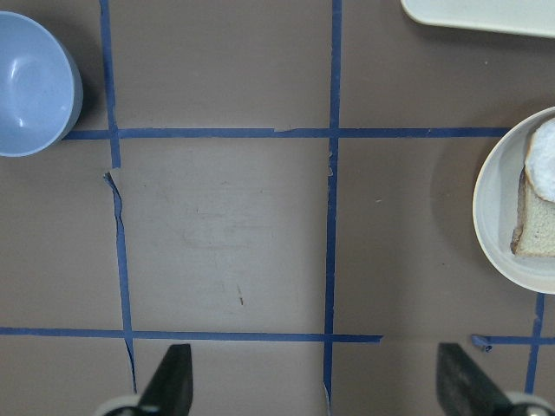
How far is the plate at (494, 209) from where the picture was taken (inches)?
Roughly 17.1 in.

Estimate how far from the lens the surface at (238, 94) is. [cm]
Estimated at 42.7 cm.

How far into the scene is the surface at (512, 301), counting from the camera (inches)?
The surface at (512, 301) sits about 18.1 in away.

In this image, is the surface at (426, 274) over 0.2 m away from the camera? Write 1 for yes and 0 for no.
1

